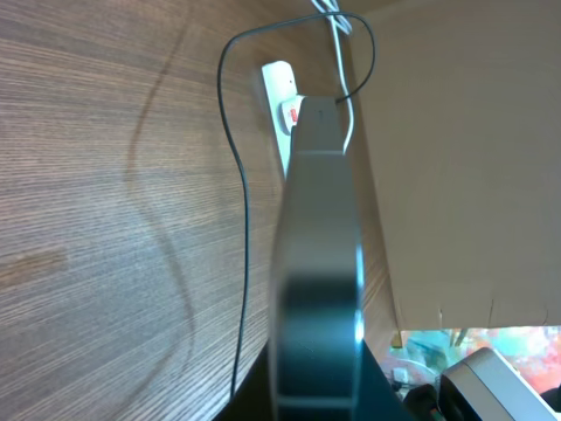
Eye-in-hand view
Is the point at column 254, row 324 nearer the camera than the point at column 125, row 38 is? no
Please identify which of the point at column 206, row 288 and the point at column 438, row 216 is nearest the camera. The point at column 206, row 288 sits closer.
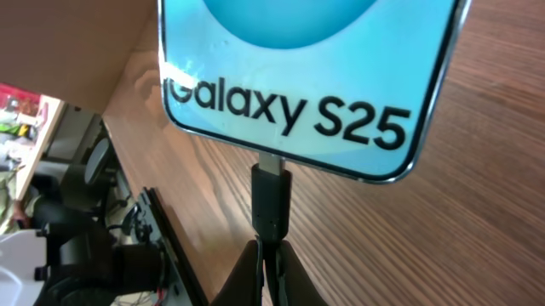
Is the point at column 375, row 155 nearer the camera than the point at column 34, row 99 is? yes
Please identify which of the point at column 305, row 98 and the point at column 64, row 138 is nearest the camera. The point at column 305, row 98 sits closer.
